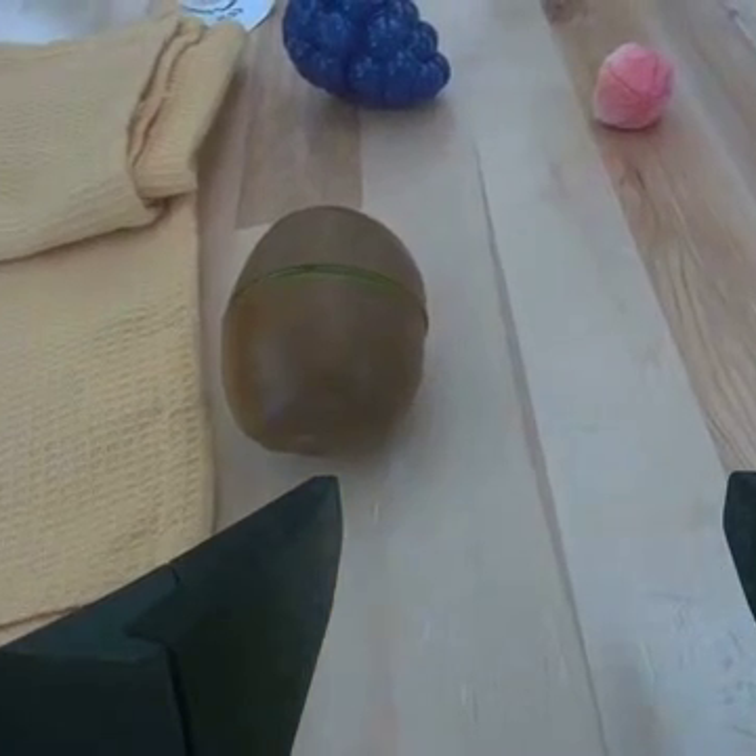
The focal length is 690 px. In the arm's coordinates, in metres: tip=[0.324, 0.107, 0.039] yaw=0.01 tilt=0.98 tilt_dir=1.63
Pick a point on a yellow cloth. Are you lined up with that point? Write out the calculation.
Yellow cloth: pixel (3, 458)
Going straight down, the gripper lands at: (536, 608)
Offset right in the picture ≈ -0.141 m
Offset up in the picture ≈ 0.040 m
Picture right, in the arm's axes = (cos(yaw), sin(yaw)) = (cos(0.01), sin(0.01)) = (1.000, 0.010)
Picture up, in the arm's axes = (-sin(yaw), cos(yaw)) = (-0.010, 1.000)
Move = offset right · picture right + offset up · picture up = -0.141 · (1.000, 0.010) + 0.040 · (-0.010, 1.000) = (-0.141, 0.039) m
New position = tip + move = (0.324, 0.107) + (-0.141, 0.039) = (0.183, 0.146) m
Length of the move = √((-0.141)² + 0.039²) = 0.146 m
Lined up (within 0.02 m)? 0.146 ≥ 0.02, so no
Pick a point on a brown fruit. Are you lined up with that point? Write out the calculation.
Brown fruit: pixel (326, 311)
Going straight down, the gripper lands at: (536, 608)
Offset right in the picture ≈ -0.045 m
Offset up in the picture ≈ 0.055 m
Picture right, in the arm's axes = (cos(yaw), sin(yaw)) = (cos(0.01), sin(0.01)) = (1.000, 0.010)
Picture up, in the arm's axes = (-sin(yaw), cos(yaw)) = (-0.010, 1.000)
Move = offset right · picture right + offset up · picture up = -0.045 · (1.000, 0.010) + 0.055 · (-0.010, 1.000) = (-0.046, 0.055) m
New position = tip + move = (0.324, 0.107) + (-0.046, 0.055) = (0.278, 0.162) m
Length of the move = √((-0.046)² + 0.055²) = 0.072 m
Lined up (within 0.02 m)? 0.072 ≥ 0.02, so no
